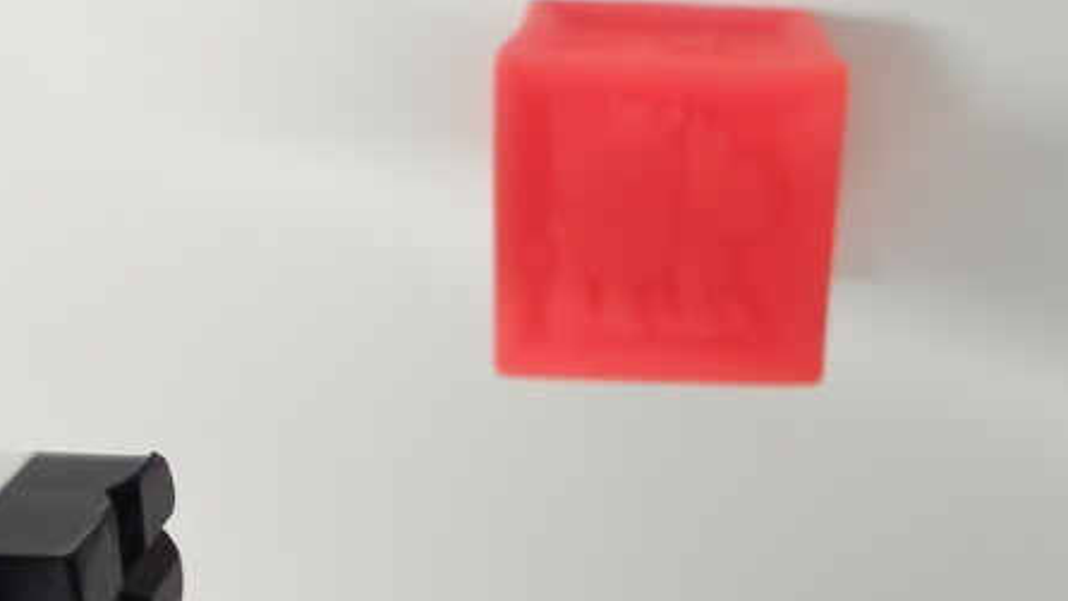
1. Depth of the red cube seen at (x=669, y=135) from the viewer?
roughly 7.4 inches
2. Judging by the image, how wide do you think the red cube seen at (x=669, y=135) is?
roughly 2.1 inches
